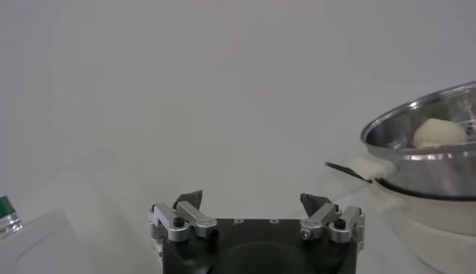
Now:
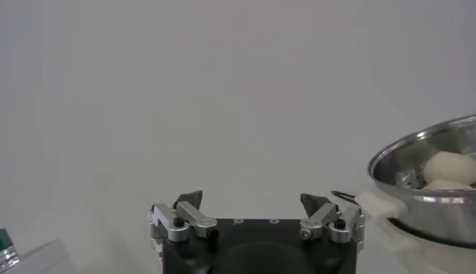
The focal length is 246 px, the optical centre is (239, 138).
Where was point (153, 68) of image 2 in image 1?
[149, 38]
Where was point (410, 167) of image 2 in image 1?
[403, 137]
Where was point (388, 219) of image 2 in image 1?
[377, 180]
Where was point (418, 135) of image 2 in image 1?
[410, 105]
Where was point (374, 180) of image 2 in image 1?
[366, 145]
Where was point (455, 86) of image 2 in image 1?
[450, 60]
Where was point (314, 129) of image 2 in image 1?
[310, 101]
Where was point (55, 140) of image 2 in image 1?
[51, 111]
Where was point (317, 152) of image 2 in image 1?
[313, 124]
